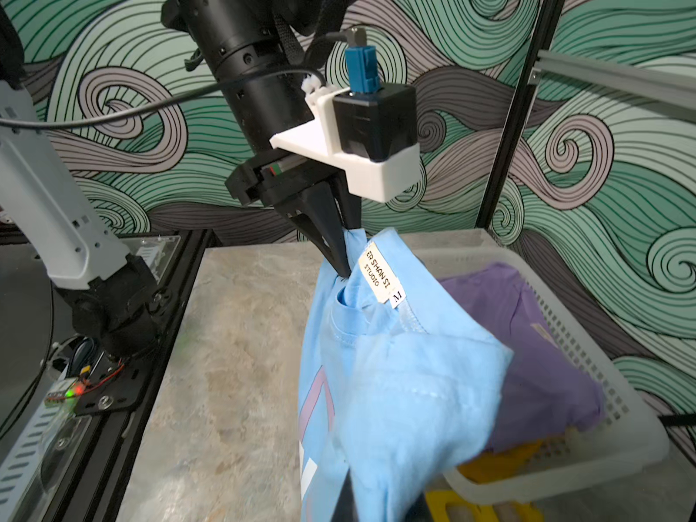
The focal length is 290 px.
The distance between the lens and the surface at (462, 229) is 84.1cm.
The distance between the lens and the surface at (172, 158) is 63.4cm.
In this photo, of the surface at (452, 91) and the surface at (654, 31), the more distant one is the surface at (452, 91).
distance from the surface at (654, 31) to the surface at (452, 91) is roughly 32.7cm
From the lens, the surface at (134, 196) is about 67.9cm away.
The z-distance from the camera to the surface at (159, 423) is 39.7cm.
